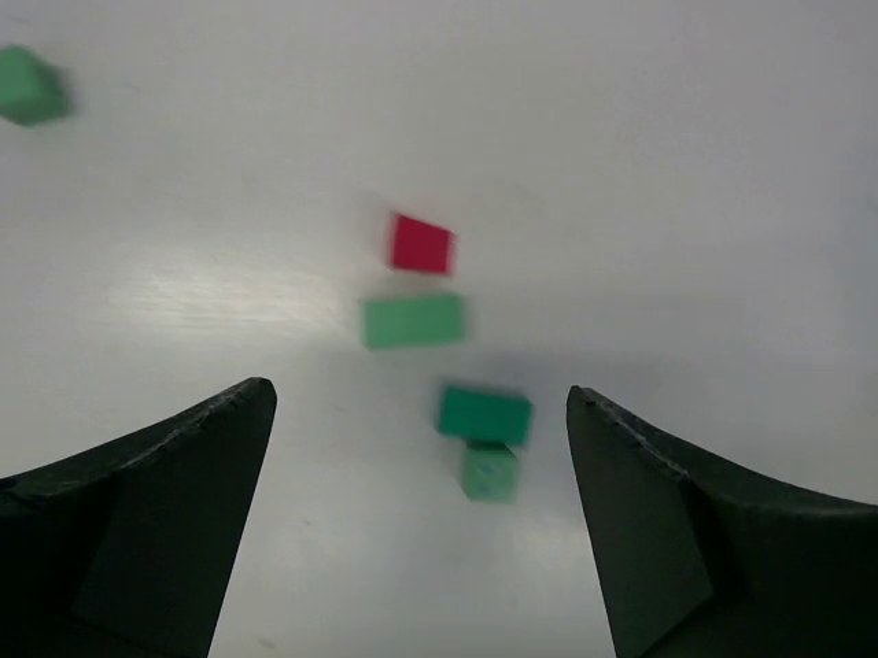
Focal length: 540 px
Q: Imagine showing someone this image flipped left-to-right; which object would they see farther right, the red block @ (x=421, y=247) or the green cube @ (x=32, y=95)?
A: the green cube
Q: If you listed the objects in the order a Hebrew reader scans a line, which comes last, the red block @ (x=421, y=247) or the green cube @ (x=32, y=95)?
A: the green cube
